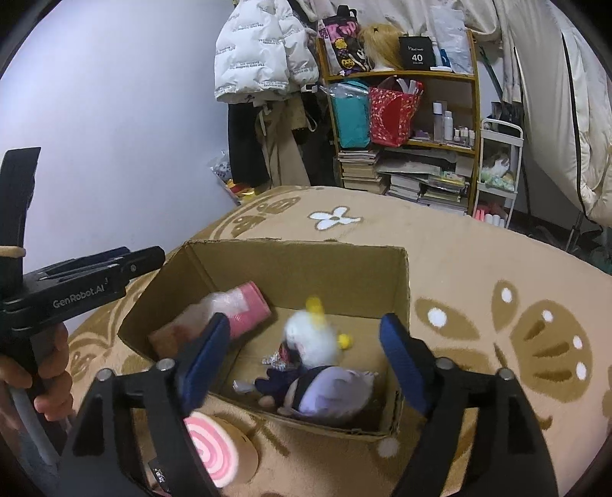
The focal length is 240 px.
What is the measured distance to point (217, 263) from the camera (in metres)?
0.270

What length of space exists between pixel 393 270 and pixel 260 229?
0.320 metres

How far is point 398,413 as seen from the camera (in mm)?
92

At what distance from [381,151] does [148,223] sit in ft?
4.019

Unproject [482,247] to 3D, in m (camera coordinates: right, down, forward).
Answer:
(0.301, -0.010, 0.317)

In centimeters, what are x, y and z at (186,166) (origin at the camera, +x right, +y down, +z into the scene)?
(-63.0, -46.5, 108.1)

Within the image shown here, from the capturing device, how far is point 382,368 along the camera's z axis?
8.29 inches

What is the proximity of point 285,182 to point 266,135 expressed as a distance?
0.936 ft

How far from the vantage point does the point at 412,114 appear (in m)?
0.768

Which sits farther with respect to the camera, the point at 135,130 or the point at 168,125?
the point at 168,125

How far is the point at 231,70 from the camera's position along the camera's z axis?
66.7cm

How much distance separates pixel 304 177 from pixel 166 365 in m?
1.202

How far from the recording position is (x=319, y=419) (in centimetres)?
13.8

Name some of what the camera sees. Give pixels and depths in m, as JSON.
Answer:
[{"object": "lilac hood", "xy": [332, 389], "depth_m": 0.151}, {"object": "tan patterned carpet", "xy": [497, 267], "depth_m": 0.276}]

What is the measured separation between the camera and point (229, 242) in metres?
0.238

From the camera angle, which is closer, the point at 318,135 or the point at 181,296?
the point at 181,296

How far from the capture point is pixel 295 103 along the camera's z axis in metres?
1.001

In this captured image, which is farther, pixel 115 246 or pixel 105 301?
pixel 115 246
